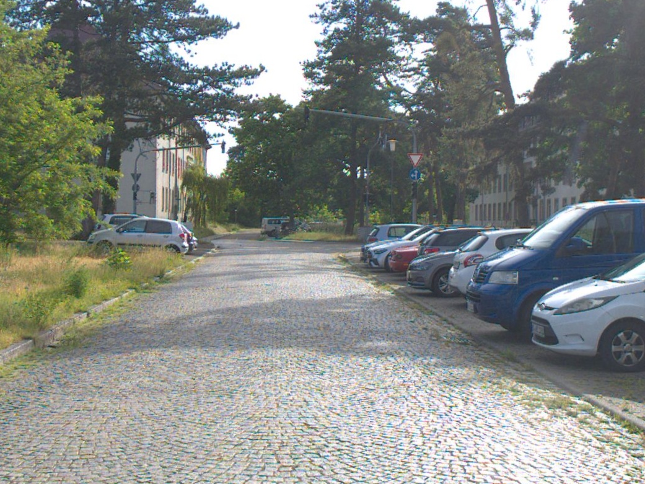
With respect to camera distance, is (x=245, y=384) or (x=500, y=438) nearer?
(x=500, y=438)

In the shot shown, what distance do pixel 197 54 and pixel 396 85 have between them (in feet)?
72.0

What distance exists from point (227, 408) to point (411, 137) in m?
65.2

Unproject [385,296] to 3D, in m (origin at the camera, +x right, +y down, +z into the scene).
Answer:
(1.35, 1.13, 21.89)

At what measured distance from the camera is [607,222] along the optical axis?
15.7 metres

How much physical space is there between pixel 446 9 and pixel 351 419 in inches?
2974

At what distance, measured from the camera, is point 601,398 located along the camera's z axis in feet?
31.9

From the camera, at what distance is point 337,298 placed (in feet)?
67.4

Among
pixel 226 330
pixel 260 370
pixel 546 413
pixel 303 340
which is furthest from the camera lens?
pixel 226 330

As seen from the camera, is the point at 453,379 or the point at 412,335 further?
the point at 412,335

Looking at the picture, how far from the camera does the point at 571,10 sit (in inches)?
1459

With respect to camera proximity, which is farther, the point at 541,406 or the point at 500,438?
the point at 541,406

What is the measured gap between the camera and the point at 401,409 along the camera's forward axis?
8.36 meters

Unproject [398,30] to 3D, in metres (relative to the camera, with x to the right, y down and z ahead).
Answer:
(5.97, -15.84, 78.91)

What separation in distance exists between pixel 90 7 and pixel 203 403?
1830 inches

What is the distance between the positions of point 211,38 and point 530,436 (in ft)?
175

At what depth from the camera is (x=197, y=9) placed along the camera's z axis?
60164 mm

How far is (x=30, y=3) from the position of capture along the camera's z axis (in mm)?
57136

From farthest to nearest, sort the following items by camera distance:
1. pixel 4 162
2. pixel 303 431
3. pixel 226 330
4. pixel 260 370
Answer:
pixel 4 162
pixel 226 330
pixel 260 370
pixel 303 431

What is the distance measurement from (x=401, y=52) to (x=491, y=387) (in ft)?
226

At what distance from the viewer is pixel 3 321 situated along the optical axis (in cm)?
1305

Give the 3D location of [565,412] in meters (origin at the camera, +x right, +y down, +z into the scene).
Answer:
(2.17, 1.45, 9.12)

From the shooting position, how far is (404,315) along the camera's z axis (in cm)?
1725
